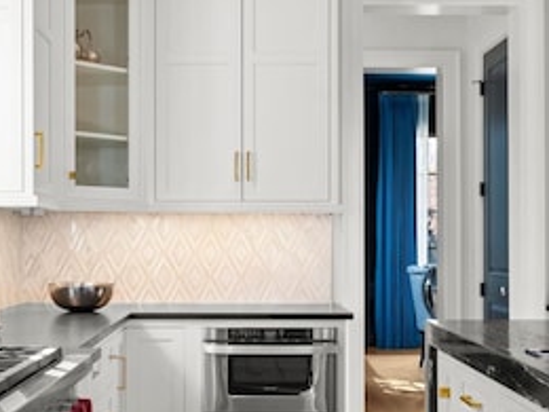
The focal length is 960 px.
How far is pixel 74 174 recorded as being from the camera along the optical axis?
4.13 meters

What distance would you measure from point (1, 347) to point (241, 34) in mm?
2326

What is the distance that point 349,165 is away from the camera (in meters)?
4.70

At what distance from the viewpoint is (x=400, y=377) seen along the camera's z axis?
807 centimetres

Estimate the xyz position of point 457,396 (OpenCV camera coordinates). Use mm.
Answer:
(537, 561, 2820)

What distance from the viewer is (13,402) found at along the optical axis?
5.64 ft

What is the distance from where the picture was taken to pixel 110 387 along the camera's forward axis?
3483 mm

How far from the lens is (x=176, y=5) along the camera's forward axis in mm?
4425

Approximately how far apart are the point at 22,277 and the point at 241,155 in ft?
4.00

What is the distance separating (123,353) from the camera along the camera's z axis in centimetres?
400

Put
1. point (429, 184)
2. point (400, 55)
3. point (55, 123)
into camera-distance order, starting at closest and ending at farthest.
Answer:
point (55, 123) → point (400, 55) → point (429, 184)

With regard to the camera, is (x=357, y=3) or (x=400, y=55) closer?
(x=357, y=3)

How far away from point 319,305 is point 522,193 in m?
1.18

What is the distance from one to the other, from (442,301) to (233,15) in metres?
2.96

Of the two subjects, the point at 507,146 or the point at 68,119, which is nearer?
the point at 68,119

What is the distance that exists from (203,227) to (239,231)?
0.18 metres

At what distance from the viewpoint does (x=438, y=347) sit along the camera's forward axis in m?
3.02

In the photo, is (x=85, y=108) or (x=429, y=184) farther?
(x=429, y=184)

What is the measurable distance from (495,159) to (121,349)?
9.05 feet

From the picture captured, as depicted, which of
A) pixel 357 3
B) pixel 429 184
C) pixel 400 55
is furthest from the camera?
pixel 429 184

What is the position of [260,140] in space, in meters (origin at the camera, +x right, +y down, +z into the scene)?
(-0.06, -0.30, 4.41)

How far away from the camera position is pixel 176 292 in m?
4.65

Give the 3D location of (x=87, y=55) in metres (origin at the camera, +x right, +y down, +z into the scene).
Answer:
(-0.83, -0.66, 4.25)
